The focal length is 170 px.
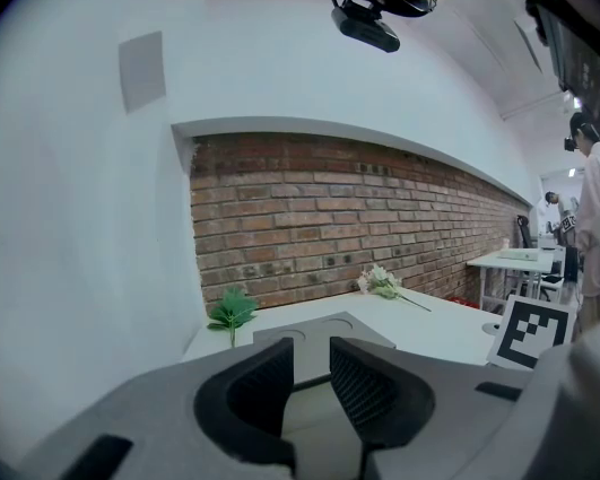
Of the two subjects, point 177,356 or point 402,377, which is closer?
point 402,377

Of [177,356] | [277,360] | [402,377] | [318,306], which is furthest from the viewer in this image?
[318,306]

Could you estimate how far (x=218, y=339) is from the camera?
0.399m

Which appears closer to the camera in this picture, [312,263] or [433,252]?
[312,263]

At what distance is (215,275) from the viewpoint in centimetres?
57.5

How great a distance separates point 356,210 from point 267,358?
0.724 m

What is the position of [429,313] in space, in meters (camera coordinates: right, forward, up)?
(0.380, 0.391, -0.210)

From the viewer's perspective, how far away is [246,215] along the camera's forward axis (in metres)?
0.615

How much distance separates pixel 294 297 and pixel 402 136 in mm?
843

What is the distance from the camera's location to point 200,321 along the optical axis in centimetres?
50.0

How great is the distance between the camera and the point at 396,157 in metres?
0.792

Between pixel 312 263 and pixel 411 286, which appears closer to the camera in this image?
pixel 312 263

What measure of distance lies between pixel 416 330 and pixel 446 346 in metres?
0.090

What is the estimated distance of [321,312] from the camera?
529mm

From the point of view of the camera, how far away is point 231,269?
590mm

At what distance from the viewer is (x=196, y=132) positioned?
1.668 feet

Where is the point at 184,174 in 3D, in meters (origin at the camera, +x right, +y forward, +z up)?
(-0.417, 0.543, 0.243)

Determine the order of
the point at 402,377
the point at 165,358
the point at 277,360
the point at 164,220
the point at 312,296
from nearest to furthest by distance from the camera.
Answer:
the point at 402,377 → the point at 277,360 → the point at 165,358 → the point at 164,220 → the point at 312,296

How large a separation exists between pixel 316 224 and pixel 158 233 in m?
0.528

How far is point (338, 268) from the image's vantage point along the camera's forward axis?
68.6 centimetres

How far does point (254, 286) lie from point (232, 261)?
123 millimetres

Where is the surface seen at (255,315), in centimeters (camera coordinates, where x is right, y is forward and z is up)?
(-15.4, 54.3, -25.8)

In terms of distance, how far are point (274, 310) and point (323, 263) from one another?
0.264 metres
